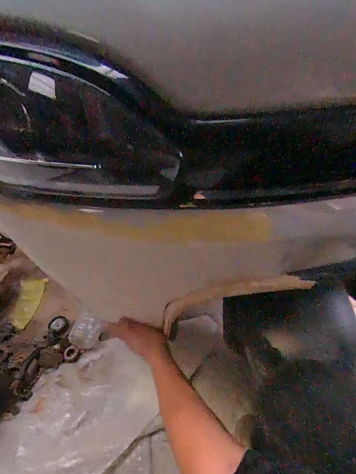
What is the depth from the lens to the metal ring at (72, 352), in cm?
86.1
